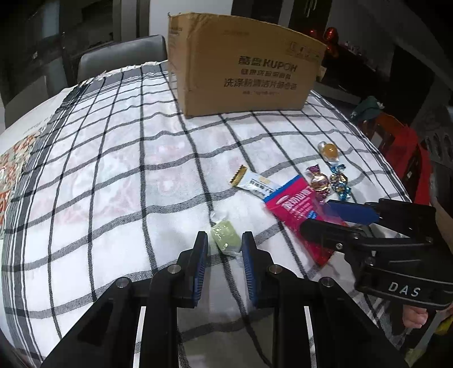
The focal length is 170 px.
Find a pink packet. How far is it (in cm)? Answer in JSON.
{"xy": [293, 202], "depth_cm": 14.6}
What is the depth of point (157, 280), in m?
0.07
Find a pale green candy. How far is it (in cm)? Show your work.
Pixel: (225, 237)
Edges: (217, 223), (235, 253)
Apparent size = sqrt((235 - 217)**2 + (253 - 223)**2) = 35 px
Physical size ~ 2.7 cm
Depth = focal length * physical size / apparent size = 170 * 2.7 / 35 = 13.1 cm
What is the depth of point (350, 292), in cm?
11.3
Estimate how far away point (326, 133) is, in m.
0.26
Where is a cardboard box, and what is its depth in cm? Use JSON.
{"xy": [228, 63], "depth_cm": 17.4}
